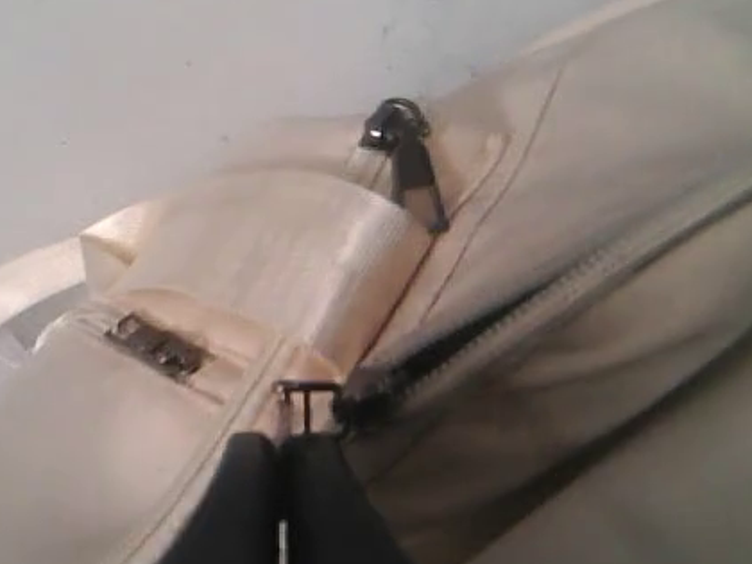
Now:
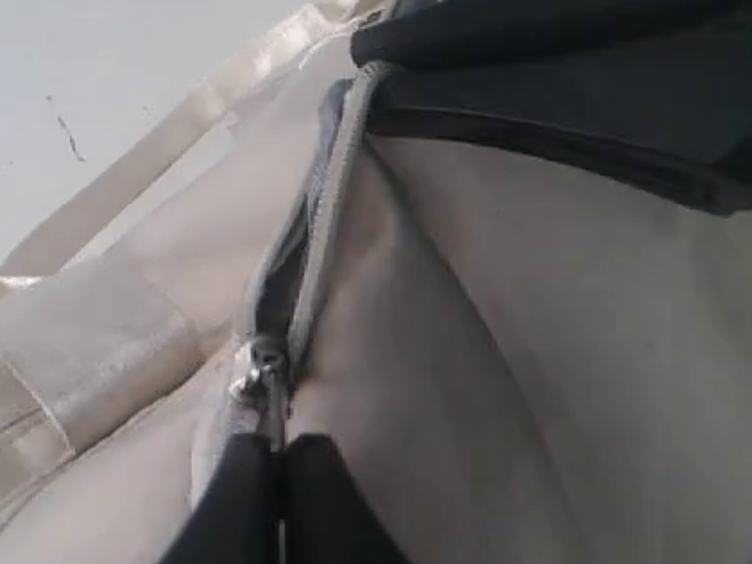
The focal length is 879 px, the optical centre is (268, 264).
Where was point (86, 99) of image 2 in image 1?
out of view
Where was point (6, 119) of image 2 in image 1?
out of view
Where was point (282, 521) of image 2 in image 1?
on the gripper
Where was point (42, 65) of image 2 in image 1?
out of view
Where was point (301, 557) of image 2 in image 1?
on the gripper
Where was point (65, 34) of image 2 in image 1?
out of view
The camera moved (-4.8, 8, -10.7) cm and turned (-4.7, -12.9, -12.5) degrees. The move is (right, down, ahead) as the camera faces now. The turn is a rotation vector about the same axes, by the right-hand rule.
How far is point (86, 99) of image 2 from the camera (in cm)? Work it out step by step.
In image 1: out of view, so can't triangulate
Depth ≈ 46.8 cm
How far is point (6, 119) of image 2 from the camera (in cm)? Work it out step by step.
In image 1: out of view, so can't triangulate
Depth ≈ 46.4 cm
